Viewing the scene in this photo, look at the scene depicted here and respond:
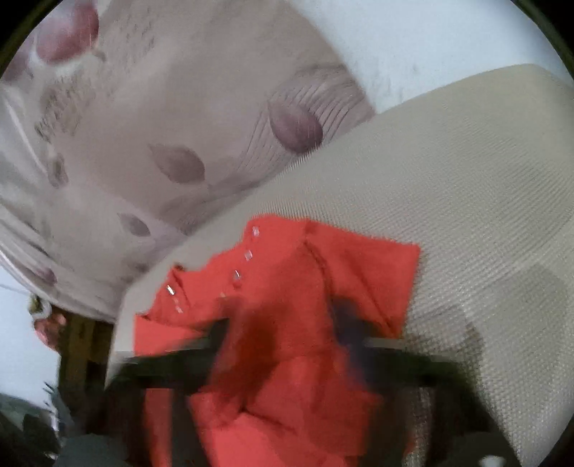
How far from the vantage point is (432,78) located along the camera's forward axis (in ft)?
0.542

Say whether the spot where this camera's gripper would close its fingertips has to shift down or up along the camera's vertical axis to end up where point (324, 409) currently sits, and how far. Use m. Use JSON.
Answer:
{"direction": "down", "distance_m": 0.062}

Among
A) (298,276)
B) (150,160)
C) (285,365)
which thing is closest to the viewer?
(285,365)

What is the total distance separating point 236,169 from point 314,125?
119 millimetres

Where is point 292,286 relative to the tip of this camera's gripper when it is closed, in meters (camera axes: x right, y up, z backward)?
(0.003, 0.005, -0.031)

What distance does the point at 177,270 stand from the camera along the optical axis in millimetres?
318

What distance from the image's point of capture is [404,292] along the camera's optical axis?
4.67 inches

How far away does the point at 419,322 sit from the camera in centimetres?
10.8

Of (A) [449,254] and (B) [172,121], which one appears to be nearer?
(A) [449,254]

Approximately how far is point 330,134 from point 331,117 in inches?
0.95

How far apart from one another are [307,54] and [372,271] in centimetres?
21.5

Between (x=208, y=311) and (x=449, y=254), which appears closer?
(x=449, y=254)

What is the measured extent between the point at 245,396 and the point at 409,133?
10.63 inches

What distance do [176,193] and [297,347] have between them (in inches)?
10.97

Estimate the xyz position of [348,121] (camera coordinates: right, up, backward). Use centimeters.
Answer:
(7.4, 14.8, -23.2)

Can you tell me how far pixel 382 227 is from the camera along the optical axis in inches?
6.05

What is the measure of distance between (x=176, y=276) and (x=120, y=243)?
0.252m

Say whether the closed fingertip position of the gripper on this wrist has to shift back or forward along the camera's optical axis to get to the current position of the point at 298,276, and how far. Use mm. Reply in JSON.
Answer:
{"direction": "forward", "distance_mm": 32}

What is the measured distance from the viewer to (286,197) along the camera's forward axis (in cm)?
24.8

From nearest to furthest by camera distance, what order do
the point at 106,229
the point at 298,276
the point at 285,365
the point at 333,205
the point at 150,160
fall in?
the point at 285,365 < the point at 298,276 < the point at 333,205 < the point at 150,160 < the point at 106,229

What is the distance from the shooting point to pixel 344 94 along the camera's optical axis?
0.667 feet

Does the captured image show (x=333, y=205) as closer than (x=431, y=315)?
No

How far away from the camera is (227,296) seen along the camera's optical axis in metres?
0.213

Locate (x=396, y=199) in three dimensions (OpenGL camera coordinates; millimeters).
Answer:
(85, 34, -156)

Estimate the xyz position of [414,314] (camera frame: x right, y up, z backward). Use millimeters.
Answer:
(75, -42, -112)

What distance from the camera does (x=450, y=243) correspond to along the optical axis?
0.376 feet

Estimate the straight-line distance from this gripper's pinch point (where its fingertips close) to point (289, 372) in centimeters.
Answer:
5.0
